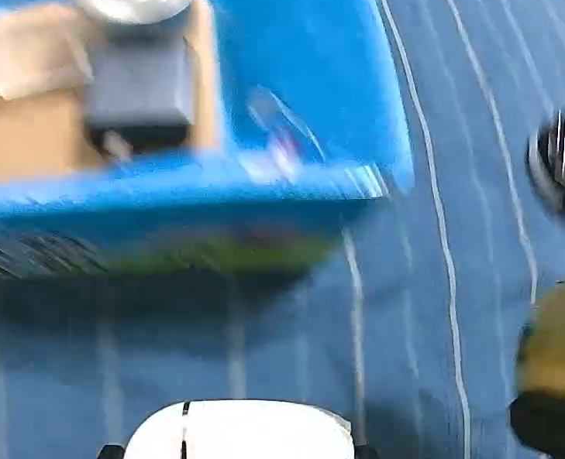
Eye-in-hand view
Input: Give the pixel coordinates of the striped blue tabletop. Answer "can't see it" if you can't see it.
Output: (425, 268)
Input: Is it the open blue box located at (295, 35) or the spot at (377, 27) that's farther from the camera? Answer "can't see it" if you can't see it.
Output: The farther one is the open blue box located at (295, 35).
